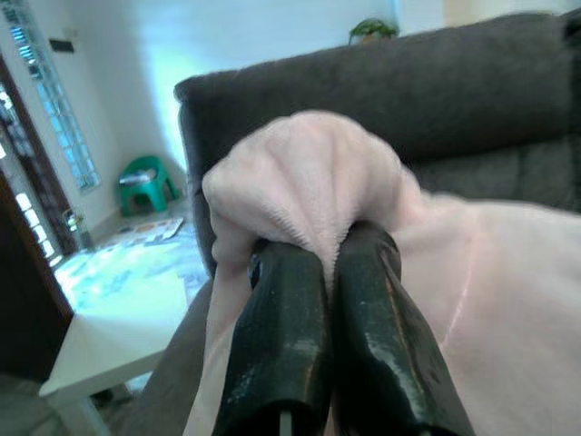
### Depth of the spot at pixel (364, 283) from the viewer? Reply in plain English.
The distance from the camera to the spot at pixel (364, 283) is 2.6 inches.

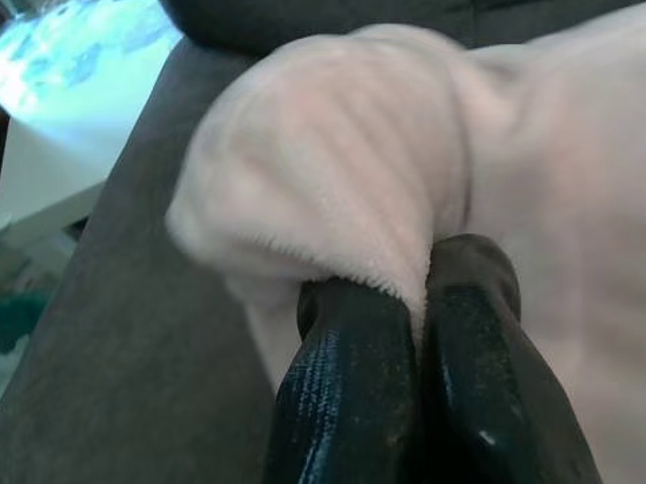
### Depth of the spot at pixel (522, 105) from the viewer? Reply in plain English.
The distance from the camera to the spot at pixel (522, 105) is 4.2 inches.

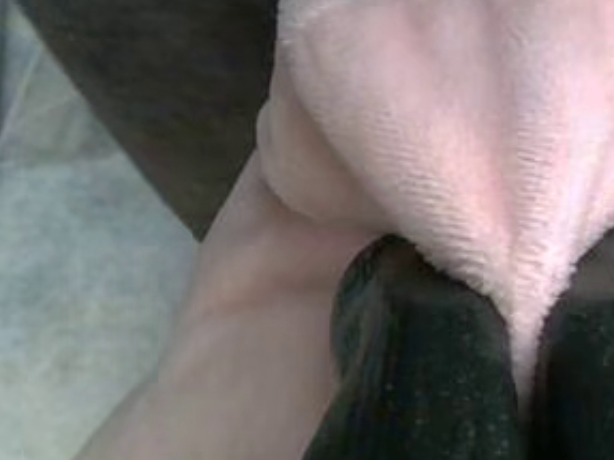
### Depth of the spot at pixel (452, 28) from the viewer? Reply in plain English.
The distance from the camera to the spot at pixel (452, 28) is 3.4 inches.

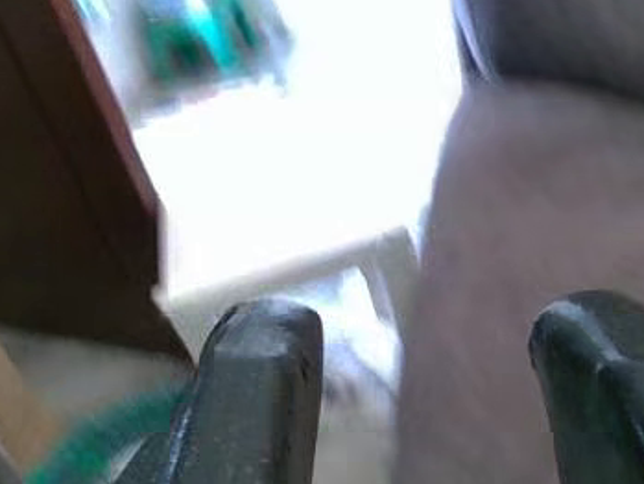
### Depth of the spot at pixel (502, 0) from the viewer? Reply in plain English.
The distance from the camera to the spot at pixel (502, 0) is 28.4 inches.

